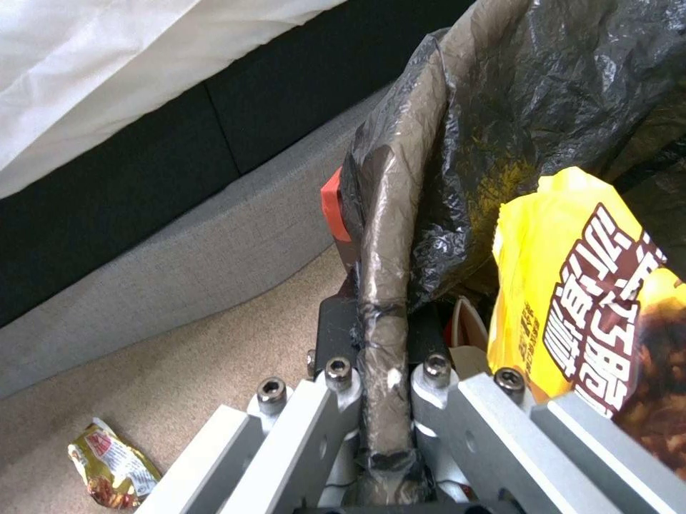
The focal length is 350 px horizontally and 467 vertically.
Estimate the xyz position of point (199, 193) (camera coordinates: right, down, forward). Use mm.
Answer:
(-189, -66, 461)

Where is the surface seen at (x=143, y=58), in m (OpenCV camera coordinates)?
(-0.171, -0.131, 0.297)

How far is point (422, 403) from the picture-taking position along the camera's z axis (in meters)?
0.095

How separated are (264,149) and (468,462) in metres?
0.442

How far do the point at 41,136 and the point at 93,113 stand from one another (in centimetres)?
4.5

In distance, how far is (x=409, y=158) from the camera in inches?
4.34

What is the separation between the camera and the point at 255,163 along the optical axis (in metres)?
0.484

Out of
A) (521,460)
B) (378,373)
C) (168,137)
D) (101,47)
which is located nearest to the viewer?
(521,460)

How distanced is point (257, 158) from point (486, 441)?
451 millimetres

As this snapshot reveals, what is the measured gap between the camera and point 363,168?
126 mm

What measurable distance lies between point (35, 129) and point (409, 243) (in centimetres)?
35.2

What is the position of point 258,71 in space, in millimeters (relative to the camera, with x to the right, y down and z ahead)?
(-101, -172, 420)

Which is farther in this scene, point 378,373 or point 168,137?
point 168,137

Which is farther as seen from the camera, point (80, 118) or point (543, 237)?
point (80, 118)

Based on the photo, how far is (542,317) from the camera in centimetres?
11.3

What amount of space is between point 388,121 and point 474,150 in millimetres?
33

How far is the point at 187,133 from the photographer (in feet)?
1.365

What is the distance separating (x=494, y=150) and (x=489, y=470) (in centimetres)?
8.6

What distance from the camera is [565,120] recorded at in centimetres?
12.8

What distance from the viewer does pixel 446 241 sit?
0.124m

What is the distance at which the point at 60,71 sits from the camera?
27.6 centimetres

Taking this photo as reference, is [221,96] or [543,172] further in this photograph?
[221,96]

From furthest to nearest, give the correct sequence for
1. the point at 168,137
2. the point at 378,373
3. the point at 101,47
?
the point at 168,137
the point at 101,47
the point at 378,373
